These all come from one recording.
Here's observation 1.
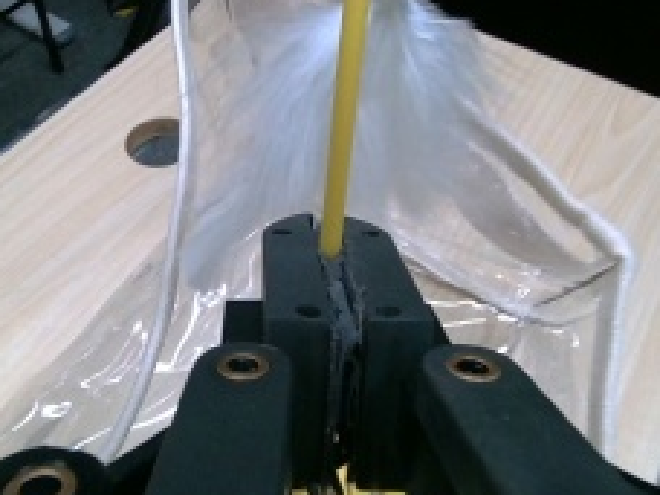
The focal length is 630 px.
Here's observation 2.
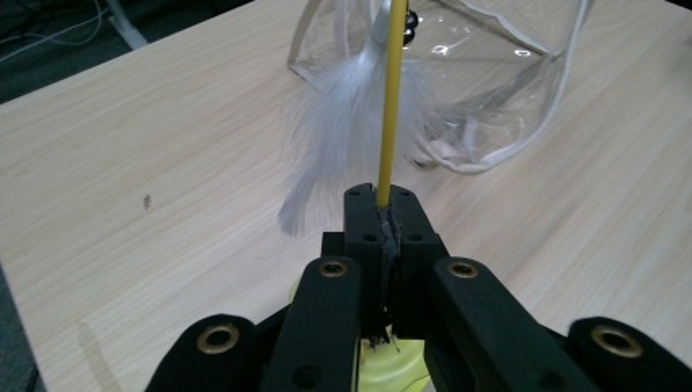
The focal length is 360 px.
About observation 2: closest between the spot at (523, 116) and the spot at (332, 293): The spot at (332, 293)
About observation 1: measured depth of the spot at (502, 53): 0.524 meters
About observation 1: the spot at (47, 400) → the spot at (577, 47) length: 0.723 meters
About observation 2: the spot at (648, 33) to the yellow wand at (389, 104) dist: 0.561 meters
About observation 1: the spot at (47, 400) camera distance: 0.323 meters
